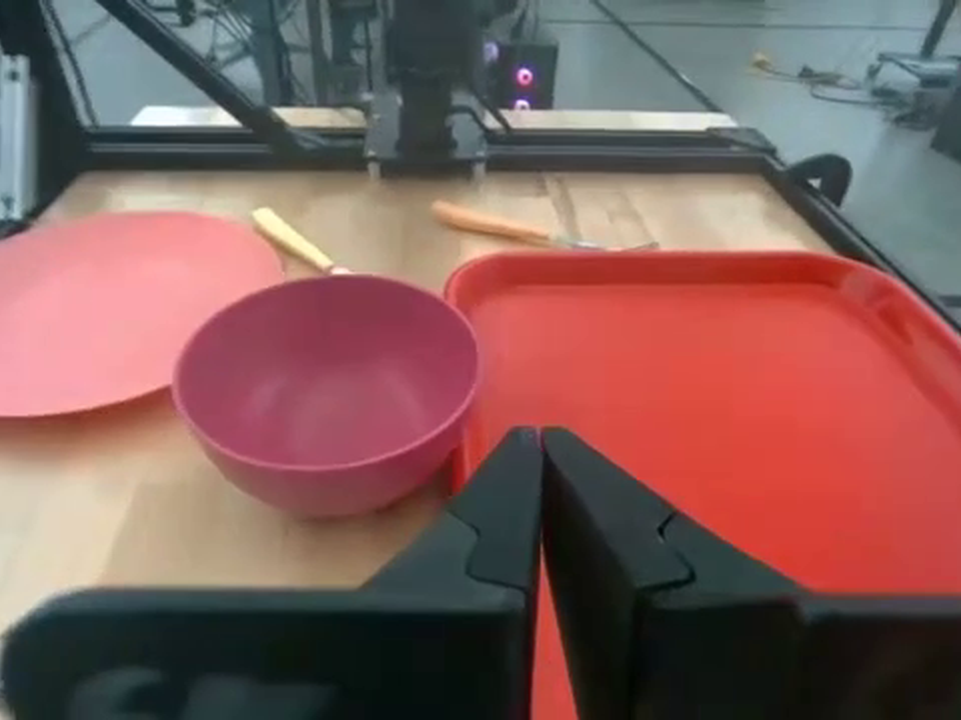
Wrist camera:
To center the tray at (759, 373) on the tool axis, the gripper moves 180 millimeters to the right and 113 millimeters down.
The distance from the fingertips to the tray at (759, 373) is 379 millimeters.
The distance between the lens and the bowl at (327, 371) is 386 millimeters.
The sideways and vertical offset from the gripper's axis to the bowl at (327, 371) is 101 millimeters to the left and 90 millimeters down.
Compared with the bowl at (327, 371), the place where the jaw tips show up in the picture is lower.
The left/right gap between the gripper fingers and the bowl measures 101 millimeters to the left.
